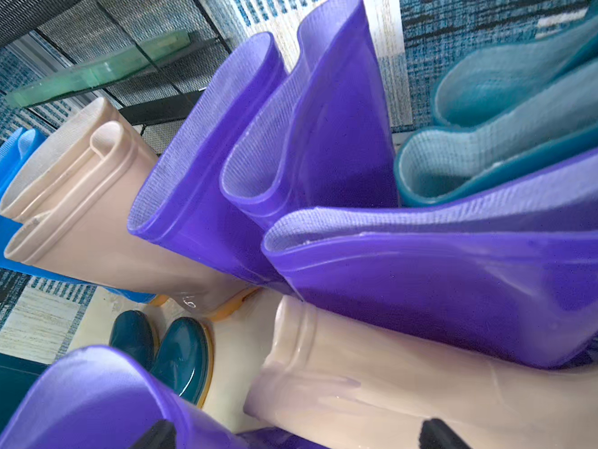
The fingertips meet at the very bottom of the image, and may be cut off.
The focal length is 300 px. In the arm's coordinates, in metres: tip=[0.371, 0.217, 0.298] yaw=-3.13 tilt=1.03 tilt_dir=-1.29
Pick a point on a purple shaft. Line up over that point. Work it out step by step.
Purple shaft: pixel (313, 151)
Spot straight below the gripper: (371, 446)
Error right in the image ≈ -0.003 m
Error up in the image ≈ 0.149 m
Image right, in the arm's axes = (cos(yaw), sin(yaw)) = (cos(-3.13), sin(-3.13)) = (-1.000, -0.012)
Image up, in the arm's axes = (-sin(yaw), cos(yaw)) = (0.012, -1.000)
Move = error right * image right + error up * image up = -0.003 * (-1.000, -0.012) + 0.149 * (0.012, -1.000) = (0.005, -0.149) m
Goal = tip + move = (0.371, 0.217) + (0.005, -0.149) = (0.376, 0.068) m
Length of the move = sqrt(0.005^2 + (-0.149)^2) = 0.149 m
Lined up already (within 0.02 m)? 0.149 >= 0.02, so no
